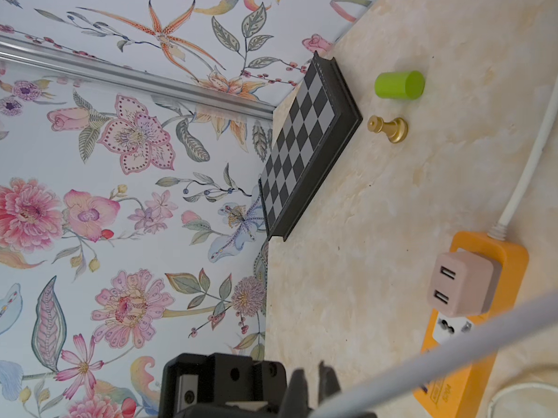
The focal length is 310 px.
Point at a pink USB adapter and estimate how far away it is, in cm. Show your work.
Position in the image: (464, 281)
Edge pixels: (454, 317), (472, 252)
Span in the image = √((472 - 454)² + (317 - 252)²) = 67 px
Real span ≈ 4.6 cm
Depth = focal length × real span / span in the image = 310 × 4.6 / 67 = 21.3 cm
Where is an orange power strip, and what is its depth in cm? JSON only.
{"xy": [468, 393], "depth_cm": 26.2}
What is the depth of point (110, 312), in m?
0.643
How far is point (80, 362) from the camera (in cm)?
61.1
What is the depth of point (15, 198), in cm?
59.1
